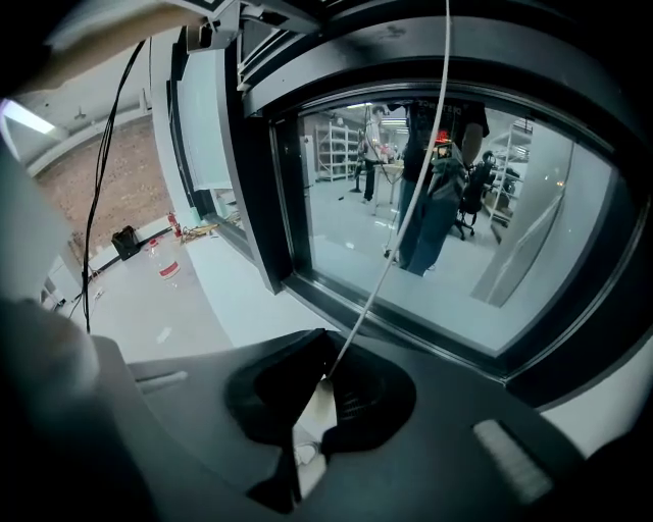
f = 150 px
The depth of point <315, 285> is 0.672 meters.
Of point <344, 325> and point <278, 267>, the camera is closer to point <344, 325>.
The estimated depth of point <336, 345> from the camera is 0.097 meters.
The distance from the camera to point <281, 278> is 0.700 meters.
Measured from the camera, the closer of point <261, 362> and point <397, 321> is point <261, 362>.
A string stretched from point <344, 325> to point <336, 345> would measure 0.472 meters.
